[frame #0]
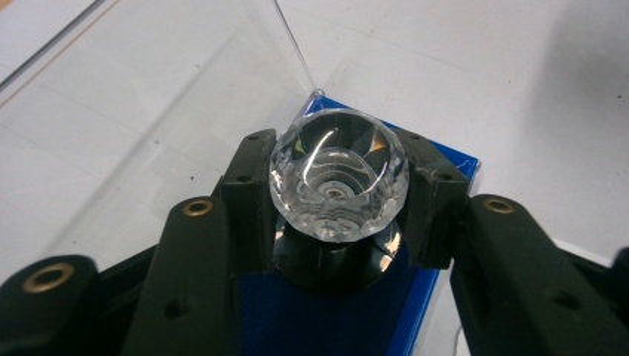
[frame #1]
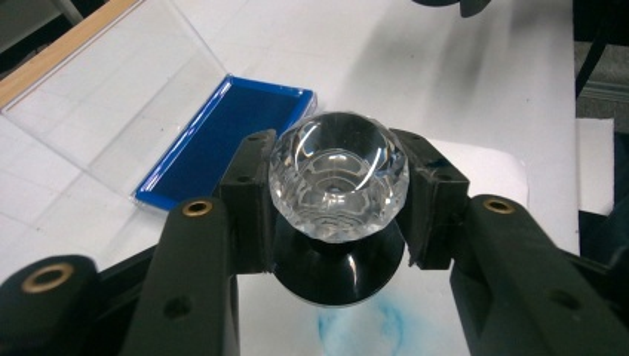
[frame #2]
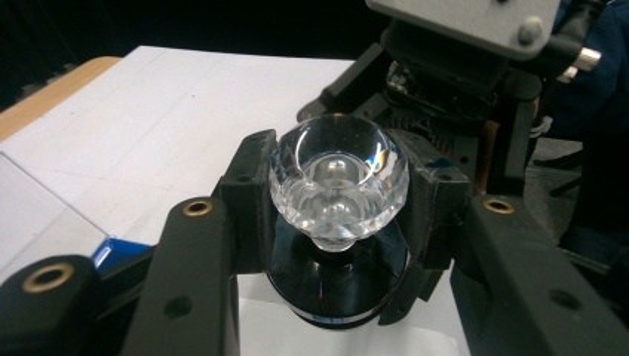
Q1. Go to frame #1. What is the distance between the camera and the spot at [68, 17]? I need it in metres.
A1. 1.383

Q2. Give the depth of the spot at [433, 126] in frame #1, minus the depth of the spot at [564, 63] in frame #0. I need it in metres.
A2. 0.060

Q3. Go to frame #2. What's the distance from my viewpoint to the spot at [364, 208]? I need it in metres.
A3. 0.082

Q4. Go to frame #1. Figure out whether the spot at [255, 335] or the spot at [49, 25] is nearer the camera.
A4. spot at [255, 335]

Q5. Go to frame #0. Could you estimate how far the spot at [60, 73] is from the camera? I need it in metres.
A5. 0.188

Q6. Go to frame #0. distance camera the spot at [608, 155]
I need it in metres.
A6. 0.163

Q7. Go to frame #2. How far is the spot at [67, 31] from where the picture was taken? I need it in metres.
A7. 1.136

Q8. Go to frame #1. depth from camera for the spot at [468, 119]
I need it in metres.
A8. 0.248

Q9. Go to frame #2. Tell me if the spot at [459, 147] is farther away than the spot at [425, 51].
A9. Yes.

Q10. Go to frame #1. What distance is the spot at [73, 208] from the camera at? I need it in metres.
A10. 0.243

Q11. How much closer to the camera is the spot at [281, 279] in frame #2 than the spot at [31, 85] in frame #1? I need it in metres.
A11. 0.263

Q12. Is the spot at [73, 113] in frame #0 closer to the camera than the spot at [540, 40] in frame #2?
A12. No.

